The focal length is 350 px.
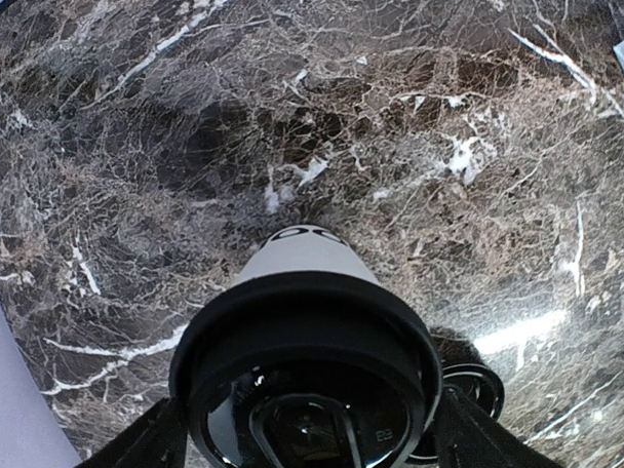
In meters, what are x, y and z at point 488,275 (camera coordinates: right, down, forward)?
(0.113, 0.027, 0.207)

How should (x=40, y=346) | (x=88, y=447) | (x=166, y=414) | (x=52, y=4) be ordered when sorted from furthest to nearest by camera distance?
(x=88, y=447) > (x=40, y=346) > (x=52, y=4) > (x=166, y=414)

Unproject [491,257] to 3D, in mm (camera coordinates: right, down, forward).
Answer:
(114, 15, 205)

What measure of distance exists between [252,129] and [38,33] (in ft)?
0.674

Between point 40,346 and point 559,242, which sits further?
point 40,346

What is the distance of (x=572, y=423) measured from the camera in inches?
9.01

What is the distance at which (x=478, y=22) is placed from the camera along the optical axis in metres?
0.177

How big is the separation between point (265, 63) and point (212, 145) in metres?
0.058

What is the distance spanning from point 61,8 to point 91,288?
0.720 feet

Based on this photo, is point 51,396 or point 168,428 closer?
point 168,428

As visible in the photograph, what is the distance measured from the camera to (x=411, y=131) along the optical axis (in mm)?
193

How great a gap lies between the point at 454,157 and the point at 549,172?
72mm

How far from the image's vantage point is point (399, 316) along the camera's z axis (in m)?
0.091

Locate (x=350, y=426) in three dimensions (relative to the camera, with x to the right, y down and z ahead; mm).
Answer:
(12, 56, 93)

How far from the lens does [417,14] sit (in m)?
0.179

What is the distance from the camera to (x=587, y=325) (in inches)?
8.32

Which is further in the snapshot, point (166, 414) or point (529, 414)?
point (529, 414)

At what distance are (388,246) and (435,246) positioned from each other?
0.097 feet

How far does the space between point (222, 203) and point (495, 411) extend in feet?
0.762

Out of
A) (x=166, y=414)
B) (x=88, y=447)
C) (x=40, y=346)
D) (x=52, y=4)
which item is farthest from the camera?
(x=88, y=447)

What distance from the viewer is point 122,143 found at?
0.660 feet

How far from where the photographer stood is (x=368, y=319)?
9.0 centimetres

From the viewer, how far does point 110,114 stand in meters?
0.198
